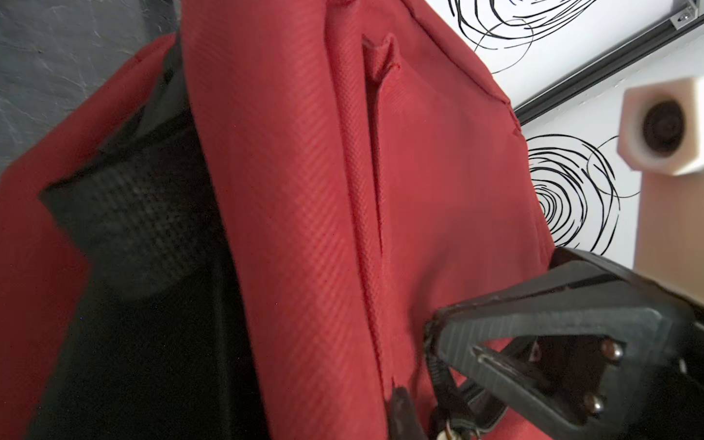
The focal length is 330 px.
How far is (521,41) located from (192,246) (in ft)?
2.261

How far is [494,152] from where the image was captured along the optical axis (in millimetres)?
235

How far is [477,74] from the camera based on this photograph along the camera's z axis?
0.227m

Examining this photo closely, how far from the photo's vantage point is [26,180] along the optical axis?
0.114 metres

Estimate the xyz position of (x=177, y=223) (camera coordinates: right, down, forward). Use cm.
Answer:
(-3.5, 0.1, 7.0)

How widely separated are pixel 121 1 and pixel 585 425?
0.353 m

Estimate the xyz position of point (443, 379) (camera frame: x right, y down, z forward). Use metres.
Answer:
(0.037, 0.061, 0.130)

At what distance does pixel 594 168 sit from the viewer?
65.8 cm

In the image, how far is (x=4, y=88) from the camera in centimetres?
18.0

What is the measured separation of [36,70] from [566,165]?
32.82 inches

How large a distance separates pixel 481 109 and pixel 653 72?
0.646m

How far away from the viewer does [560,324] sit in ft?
0.387

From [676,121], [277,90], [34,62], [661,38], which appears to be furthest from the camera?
[661,38]

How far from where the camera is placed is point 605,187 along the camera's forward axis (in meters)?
0.640

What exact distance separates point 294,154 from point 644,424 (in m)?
0.161

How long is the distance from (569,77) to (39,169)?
0.863 meters

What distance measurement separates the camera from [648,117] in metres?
0.116

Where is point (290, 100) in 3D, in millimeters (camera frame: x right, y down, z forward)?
(-11, -20, 59)

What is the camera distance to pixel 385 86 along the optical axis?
0.140 metres

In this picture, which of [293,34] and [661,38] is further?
[661,38]

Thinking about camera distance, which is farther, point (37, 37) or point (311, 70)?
point (37, 37)

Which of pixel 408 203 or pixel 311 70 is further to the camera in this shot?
pixel 408 203

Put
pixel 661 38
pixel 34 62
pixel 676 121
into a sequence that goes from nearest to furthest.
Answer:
pixel 676 121, pixel 34 62, pixel 661 38
